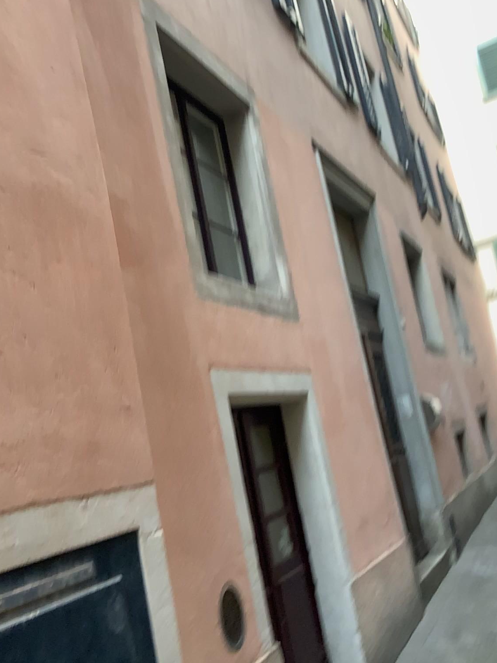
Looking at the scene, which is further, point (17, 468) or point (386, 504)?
point (386, 504)

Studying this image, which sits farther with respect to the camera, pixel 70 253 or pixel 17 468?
pixel 70 253

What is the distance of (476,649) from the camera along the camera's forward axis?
409 cm

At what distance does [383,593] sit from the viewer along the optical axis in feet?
14.0

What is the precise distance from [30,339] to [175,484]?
92cm

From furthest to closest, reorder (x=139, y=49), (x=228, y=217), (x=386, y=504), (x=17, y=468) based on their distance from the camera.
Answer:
(x=386, y=504) → (x=228, y=217) → (x=139, y=49) → (x=17, y=468)

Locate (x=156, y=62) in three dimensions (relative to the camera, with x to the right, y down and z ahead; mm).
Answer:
(-427, -1244, 3274)

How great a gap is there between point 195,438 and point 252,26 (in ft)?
10.9

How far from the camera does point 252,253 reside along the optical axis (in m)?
4.12

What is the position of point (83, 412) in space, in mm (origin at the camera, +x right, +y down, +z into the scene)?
(-451, 221, 1937)

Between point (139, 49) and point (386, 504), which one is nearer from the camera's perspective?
point (139, 49)

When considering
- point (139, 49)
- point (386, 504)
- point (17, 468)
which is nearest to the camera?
point (17, 468)

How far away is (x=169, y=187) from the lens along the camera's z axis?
3.06 meters

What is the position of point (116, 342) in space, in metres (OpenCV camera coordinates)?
(-0.40, 0.03, 2.15)

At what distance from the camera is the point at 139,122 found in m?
2.96

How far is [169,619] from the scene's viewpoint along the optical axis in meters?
2.04

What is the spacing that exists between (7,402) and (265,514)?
2.35m

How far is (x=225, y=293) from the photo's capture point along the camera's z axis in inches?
134

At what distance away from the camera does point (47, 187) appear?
2043 mm

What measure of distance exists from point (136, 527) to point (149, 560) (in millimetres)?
107

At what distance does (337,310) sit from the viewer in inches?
193

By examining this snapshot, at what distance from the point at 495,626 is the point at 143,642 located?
3.19 meters

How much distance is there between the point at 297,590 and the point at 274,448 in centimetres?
79
